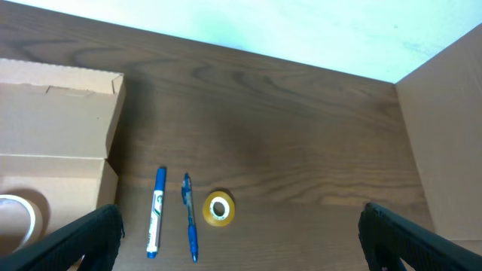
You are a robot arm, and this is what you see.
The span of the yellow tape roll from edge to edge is 54 mm.
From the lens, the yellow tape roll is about 410 mm away.
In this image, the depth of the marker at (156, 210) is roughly 395 mm.
